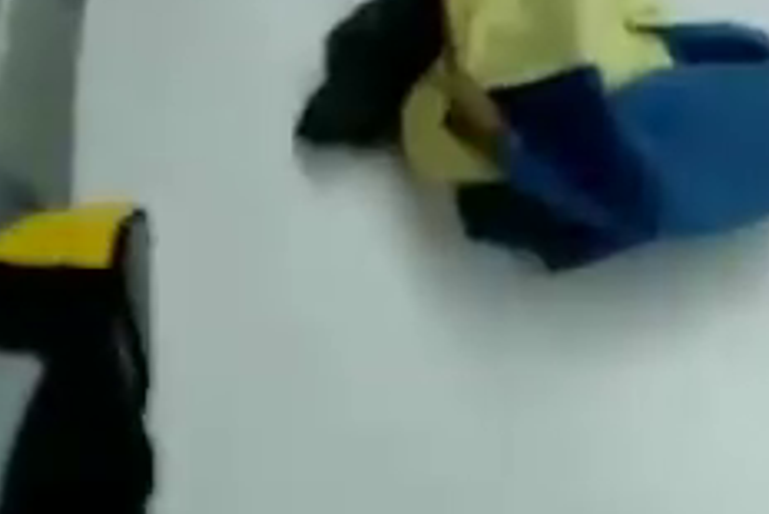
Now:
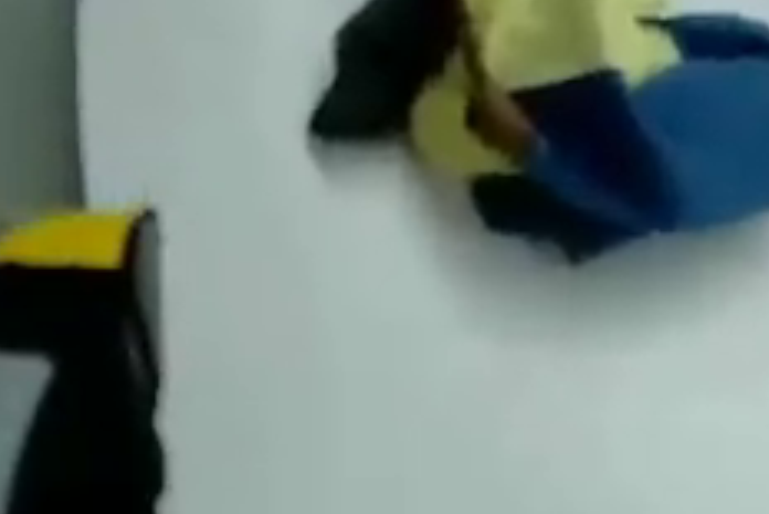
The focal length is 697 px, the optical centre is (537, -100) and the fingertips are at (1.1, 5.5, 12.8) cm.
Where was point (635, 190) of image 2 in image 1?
[613, 193]
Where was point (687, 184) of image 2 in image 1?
[672, 188]
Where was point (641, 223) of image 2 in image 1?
[622, 230]
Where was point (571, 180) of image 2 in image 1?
[547, 180]
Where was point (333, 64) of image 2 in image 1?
[322, 68]
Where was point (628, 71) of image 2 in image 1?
[607, 69]
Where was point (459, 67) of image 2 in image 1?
[441, 69]
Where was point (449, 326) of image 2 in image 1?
[432, 334]
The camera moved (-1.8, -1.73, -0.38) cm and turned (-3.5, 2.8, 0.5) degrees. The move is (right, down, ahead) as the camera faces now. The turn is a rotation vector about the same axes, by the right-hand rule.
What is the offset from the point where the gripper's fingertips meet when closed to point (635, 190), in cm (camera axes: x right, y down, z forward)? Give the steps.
In image 1: (613, 193)
Lens distortion: noticeable, but triangulation still works here
Without the rotation = (613, 193) rotated by (3.5, -2.8, -0.5) degrees = (580, 142)
Disparity in x = 580 − 635 = -55 px
Pixels from centre = 580 − 537 = 43 px
Depth = (focal length × move right − pixels from centre × move ahead) ÷ disparity = (697 × (-1.8) − 43 × (-0.38)) ÷ (-55) = (-1254.6 − (-16.34)) ÷ (-55) = -1238.26 ÷ (-55) = 22.5 cm
Right of the camera ≈ 3.4 cm
Down from the camera ≈ 10.0 cm
From the fingertips = (right, down, depth) − fingertips = (3.4, 10.0, 22.5) − (1.1, 5.5, 12.8) = (2.3, 4.5, 9.7) cm
Between the fingers? no
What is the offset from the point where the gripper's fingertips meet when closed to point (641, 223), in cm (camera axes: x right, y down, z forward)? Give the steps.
In image 1: (622, 230)
Lens distortion: noticeable, but triangulation still works here
Without the rotation = (622, 230) rotated by (3.5, -2.8, -0.5) degrees = (588, 177)
Disparity in x = 588 − 641 = -53 px
Pixels from centre = 588 − 537 = 51 px
Depth = (focal length × move right − pixels from centre × move ahead) ÷ disparity = (697 × (-1.8) − 51 × (-0.38)) ÷ (-53) = (-1254.6 − (-19.38)) ÷ (-53) = -1235.22 ÷ (-53) = 23.3 cm
Right of the camera ≈ 3.8 cm
Down from the camera ≈ 11.9 cm
From the fingertips = (right, down, depth) − fingertips = (3.8, 11.9, 23.3) − (1.1, 5.5, 12.8) = (2.7, 6.4, 10.5) cm
Between the fingers? no
